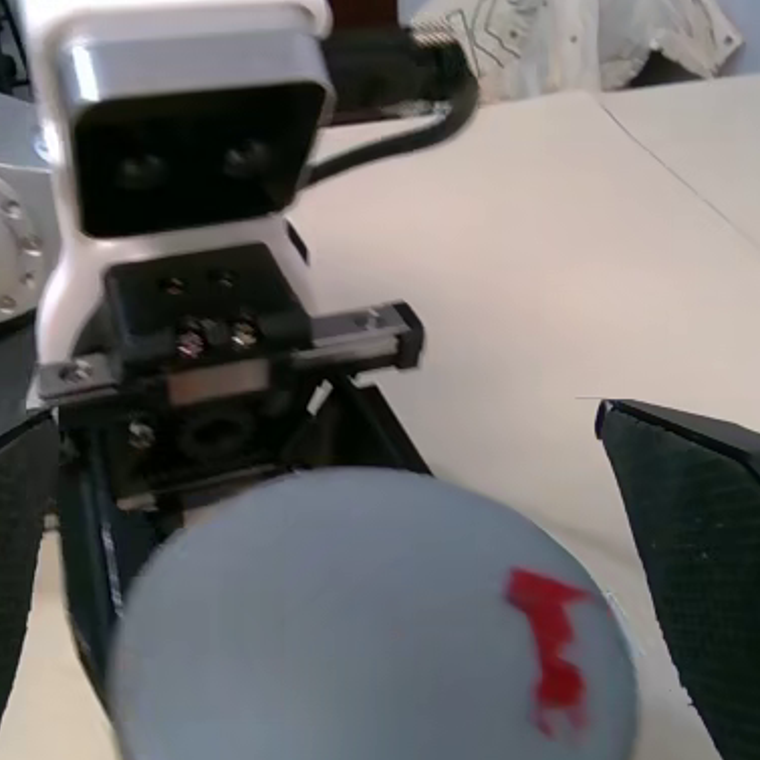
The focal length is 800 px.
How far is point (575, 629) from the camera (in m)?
0.074
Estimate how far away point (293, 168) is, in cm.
14.0
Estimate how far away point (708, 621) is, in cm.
7.8
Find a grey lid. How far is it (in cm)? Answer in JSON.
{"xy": [375, 658], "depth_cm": 7.3}
